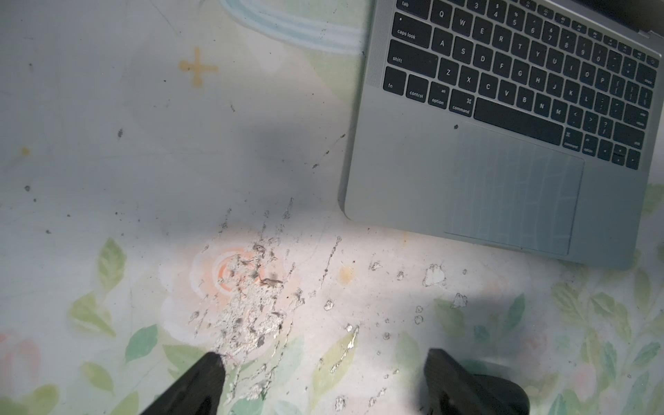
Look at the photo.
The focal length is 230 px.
At what distance from the camera does point (334, 164) appear (millimeters)? No need to be exact. Answer: I'd estimate 175 millimeters.
Point (277, 121) closer than point (474, 201)? Answer: yes
Ranking point (335, 14) and the laptop at (503, 172) by distance from the camera, which comes out farther? Answer: The laptop at (503, 172) is farther.
Can you tell if point (283, 255) is closer to the camera than point (490, 335)? Answer: yes
Please report the distance between the lens and point (125, 329). [millimeters] No need to be exact. Answer: It's 154 millimeters away.
Based on this photo, what's the distance between the laptop at (503, 172) and point (335, 14) (millimeters)? No need to be exact. Answer: 179 millimeters or so.
Distance from point (125, 329) to point (474, 201) (millimeters)? No need to be exact. Answer: Straight line: 274 millimeters.
how far point (490, 335) from point (283, 255)
[millimeters] No need to be exact. Answer: That's roughly 203 millimeters.
